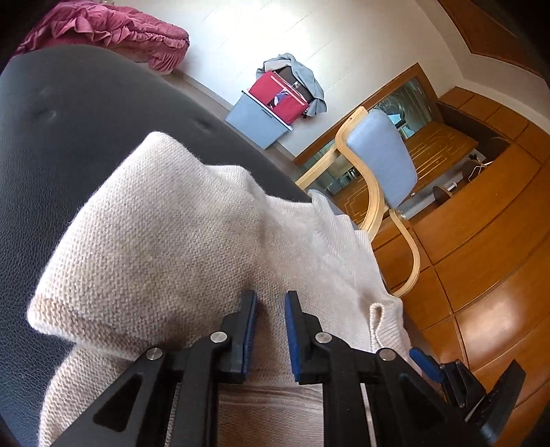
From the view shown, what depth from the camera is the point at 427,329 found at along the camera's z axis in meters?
0.955

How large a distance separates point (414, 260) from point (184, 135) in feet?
2.970

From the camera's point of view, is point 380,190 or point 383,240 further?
point 383,240

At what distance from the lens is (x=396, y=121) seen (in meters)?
2.209

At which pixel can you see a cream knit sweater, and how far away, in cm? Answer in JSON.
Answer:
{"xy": [172, 223], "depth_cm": 11.5}

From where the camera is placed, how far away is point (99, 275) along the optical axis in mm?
71

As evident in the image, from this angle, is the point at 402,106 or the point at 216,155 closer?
the point at 216,155

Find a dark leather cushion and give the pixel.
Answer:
[69,120]

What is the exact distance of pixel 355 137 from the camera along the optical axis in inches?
24.35

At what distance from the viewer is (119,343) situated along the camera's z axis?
0.068m

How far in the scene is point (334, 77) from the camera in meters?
1.687

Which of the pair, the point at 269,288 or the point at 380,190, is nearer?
the point at 269,288

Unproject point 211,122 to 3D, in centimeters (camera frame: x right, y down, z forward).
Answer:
(-8.2, -16.3, 25.0)

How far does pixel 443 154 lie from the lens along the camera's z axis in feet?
5.335

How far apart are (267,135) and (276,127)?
0.422 feet

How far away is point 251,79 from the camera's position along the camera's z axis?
1756 mm

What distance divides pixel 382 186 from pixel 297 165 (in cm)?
185.9

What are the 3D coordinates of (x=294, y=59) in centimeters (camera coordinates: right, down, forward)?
(20.1, -163.3, 137.3)

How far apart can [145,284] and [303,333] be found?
78 mm
